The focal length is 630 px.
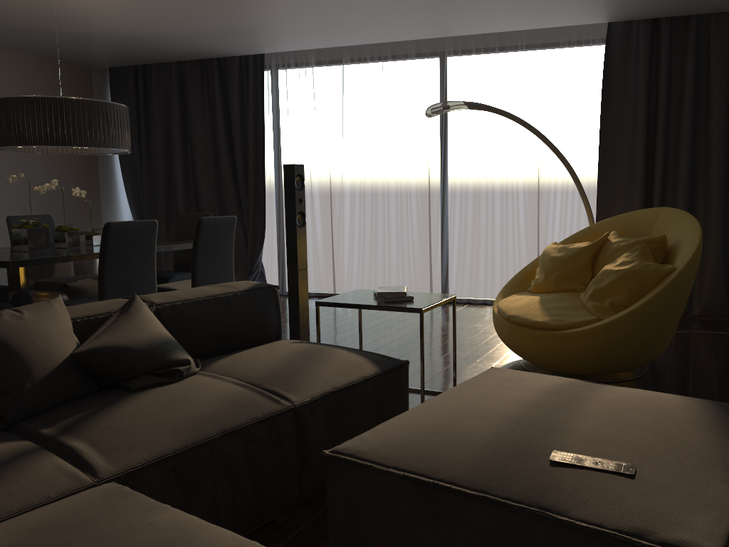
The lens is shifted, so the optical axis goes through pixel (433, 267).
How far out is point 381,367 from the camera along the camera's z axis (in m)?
2.59

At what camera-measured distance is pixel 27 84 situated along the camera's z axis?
615cm

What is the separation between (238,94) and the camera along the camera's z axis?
6607mm

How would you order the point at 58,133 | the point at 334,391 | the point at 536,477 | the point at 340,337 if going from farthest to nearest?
the point at 340,337 → the point at 58,133 → the point at 334,391 → the point at 536,477

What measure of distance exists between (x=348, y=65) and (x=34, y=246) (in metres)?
3.52

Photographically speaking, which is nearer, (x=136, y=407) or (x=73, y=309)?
(x=136, y=407)

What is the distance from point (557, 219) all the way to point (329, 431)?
4.16 meters

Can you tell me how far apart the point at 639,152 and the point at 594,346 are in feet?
8.46

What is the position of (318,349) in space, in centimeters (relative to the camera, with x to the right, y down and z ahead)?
(-49, 35, 270)

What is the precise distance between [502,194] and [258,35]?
2.65 meters

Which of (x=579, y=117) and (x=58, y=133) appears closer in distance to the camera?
(x=58, y=133)

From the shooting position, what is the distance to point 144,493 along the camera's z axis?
1.66 meters

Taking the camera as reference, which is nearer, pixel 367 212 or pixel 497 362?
pixel 497 362

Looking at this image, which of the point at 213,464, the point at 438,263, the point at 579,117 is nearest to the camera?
the point at 213,464

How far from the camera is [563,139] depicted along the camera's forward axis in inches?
232

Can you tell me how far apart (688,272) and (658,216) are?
844 mm

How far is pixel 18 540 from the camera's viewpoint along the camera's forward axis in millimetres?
1253

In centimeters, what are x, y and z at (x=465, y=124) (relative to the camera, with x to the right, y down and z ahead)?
(31, -140, 615)

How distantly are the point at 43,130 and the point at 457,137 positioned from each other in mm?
3532

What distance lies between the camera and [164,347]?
7.42 ft

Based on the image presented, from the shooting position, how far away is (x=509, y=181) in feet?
19.9

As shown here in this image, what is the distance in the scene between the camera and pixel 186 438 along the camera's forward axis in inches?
72.0

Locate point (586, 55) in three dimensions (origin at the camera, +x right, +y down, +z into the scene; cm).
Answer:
(140, -193, 569)
